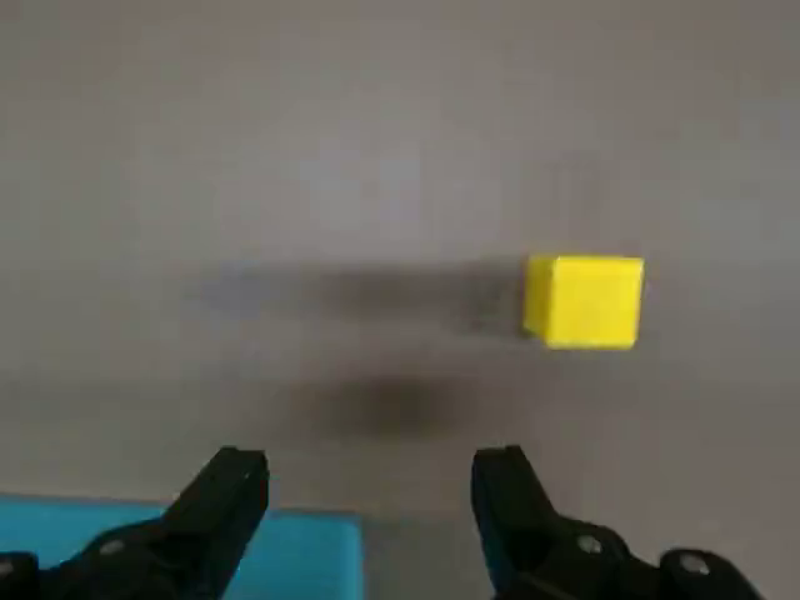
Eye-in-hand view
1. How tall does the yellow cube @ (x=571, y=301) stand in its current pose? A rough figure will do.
2 inches
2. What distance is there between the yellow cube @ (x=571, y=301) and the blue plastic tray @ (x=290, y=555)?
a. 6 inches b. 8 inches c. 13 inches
b
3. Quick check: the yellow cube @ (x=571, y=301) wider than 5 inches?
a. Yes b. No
b
